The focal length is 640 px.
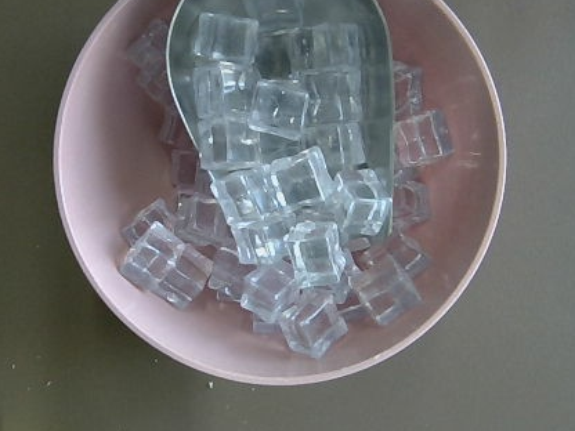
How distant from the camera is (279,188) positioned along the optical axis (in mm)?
291

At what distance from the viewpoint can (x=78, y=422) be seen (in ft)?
1.246

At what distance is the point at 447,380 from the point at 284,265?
14.9 cm

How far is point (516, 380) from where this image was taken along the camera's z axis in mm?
386

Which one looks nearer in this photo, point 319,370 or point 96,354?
point 319,370

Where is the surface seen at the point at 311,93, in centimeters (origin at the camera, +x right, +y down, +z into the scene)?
(1.1, -5.5, 29.0)

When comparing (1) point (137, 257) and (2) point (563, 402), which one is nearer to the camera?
(1) point (137, 257)

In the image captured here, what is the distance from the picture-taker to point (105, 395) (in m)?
0.380

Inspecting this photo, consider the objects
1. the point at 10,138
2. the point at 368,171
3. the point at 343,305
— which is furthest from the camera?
the point at 10,138

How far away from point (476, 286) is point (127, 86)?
228 millimetres

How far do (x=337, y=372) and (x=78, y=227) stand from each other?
134 millimetres

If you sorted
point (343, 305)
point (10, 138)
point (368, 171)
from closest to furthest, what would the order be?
1. point (368, 171)
2. point (343, 305)
3. point (10, 138)

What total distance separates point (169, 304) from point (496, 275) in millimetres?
193

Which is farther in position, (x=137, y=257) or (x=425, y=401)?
(x=425, y=401)

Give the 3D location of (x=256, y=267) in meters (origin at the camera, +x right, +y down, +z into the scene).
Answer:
(-0.015, 0.025, 0.311)

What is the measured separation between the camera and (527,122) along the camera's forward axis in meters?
0.381

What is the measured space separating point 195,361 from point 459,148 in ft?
0.530

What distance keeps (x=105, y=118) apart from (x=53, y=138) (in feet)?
0.276

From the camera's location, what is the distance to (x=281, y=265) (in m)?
0.298

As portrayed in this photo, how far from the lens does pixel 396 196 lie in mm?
337

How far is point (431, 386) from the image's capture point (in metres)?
0.385

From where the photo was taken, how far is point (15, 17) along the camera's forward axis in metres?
0.372

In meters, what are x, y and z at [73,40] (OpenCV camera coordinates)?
(-0.128, -0.105, 0.373)
